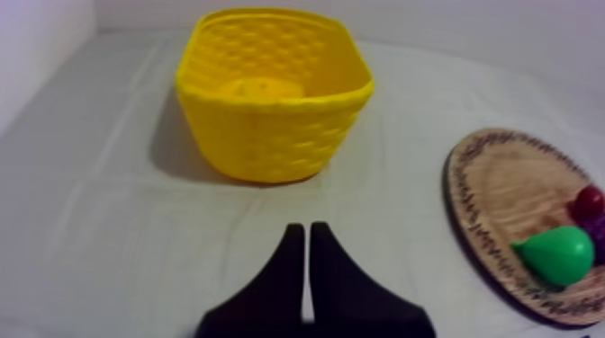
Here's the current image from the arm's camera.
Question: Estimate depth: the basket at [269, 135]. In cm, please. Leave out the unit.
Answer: 31.1

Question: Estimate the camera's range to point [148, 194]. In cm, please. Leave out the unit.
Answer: 35.3

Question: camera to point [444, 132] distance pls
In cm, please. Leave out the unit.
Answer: 48.6

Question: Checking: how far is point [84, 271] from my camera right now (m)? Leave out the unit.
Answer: 0.275

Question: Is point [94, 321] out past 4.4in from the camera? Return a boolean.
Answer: True

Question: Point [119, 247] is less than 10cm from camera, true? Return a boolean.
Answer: False

